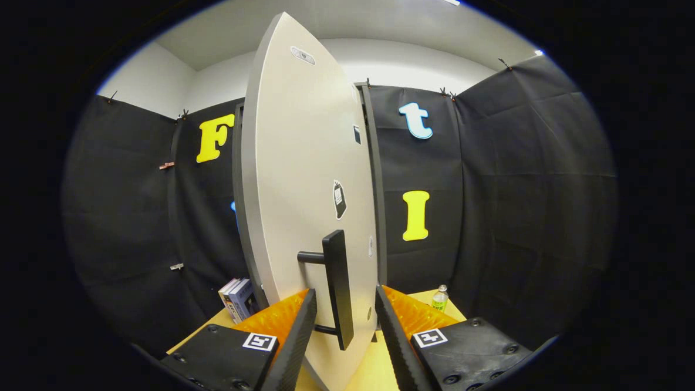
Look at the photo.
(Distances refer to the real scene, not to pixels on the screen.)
Length of the straight line joining pixel x=446, y=246 and pixel x=421, y=283?
=> 309 mm.
Estimate the camera's range to pixel x=458, y=110.
=> 975 mm.
How far would I have to move to get from pixel x=191, y=140 to pixel x=458, y=110 in a straight line?
=> 1626 mm.
depth of pixel x=446, y=246
=> 1019 mm.
depth from camera for pixel x=421, y=283
=> 1016 mm.
More than 2000 mm between the camera and pixel x=203, y=300?
=> No.
